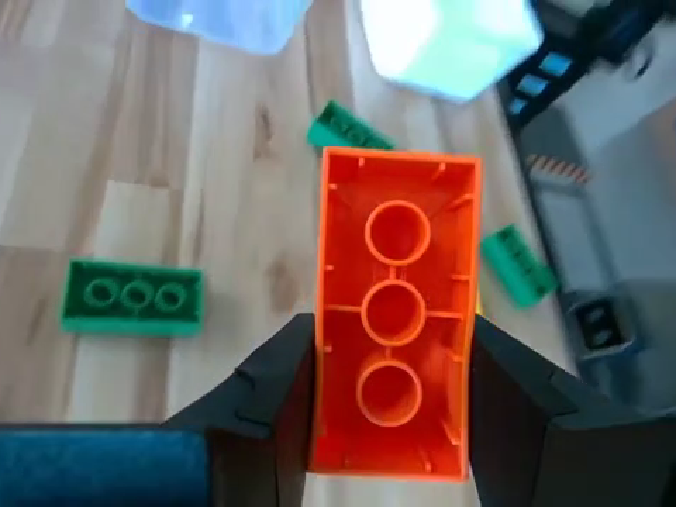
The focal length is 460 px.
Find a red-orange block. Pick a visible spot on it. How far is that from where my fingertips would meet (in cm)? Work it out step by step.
Where the fingertips would meet: at (384, 337), depth ≈ 11.0 cm
Red-orange block: at (400, 196), depth ≈ 10.5 cm
Ahead = object depth - fingertip depth = 10.5 - 11.0 = -0.5 cm
Right of the fingertips ≈ 0.3 cm
Down from the fingertips ≈ -3.3 cm
Distance = √(ahead² + right² + down²) = √((-0.5)² + 0.3² + (-3.3)²) = 3.4 cm
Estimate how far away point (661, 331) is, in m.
0.393
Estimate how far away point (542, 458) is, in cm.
6.4
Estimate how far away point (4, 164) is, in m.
0.244
